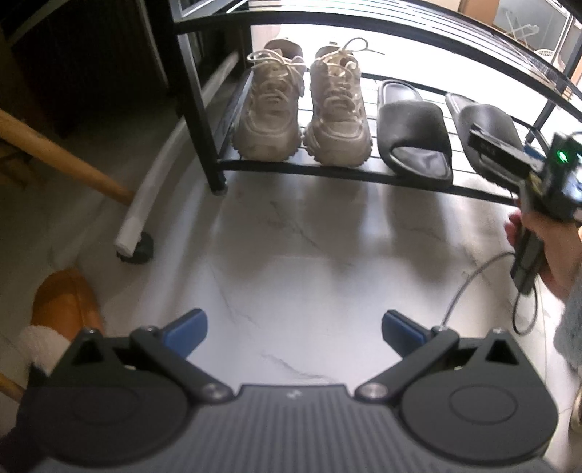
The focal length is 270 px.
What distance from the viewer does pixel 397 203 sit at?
0.363 meters

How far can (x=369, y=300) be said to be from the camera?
300mm

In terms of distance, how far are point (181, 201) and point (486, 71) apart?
1.232m

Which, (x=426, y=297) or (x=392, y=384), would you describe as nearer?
(x=392, y=384)

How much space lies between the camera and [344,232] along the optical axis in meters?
0.341

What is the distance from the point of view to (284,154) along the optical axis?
0.319 m

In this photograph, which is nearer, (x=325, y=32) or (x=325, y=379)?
(x=325, y=379)

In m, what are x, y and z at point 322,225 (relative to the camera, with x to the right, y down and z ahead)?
(0.040, -0.029, 0.346)

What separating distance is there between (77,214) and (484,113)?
63.4cm

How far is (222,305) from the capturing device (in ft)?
0.979

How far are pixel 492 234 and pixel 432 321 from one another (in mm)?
193

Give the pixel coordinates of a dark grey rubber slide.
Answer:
(413, 127)

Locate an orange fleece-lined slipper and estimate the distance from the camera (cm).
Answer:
(64, 309), 24.4 cm

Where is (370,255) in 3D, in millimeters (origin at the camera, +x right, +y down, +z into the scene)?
(98, 9, 326)

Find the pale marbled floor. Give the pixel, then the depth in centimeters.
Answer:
(309, 262), 32.3 centimeters

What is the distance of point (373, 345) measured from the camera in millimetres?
276

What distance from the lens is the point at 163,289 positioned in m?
0.306

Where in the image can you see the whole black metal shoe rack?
[327,171]

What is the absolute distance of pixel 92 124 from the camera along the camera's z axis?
45.8cm

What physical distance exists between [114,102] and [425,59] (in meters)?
0.922

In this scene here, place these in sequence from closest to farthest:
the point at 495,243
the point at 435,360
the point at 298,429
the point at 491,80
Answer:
the point at 298,429
the point at 435,360
the point at 495,243
the point at 491,80
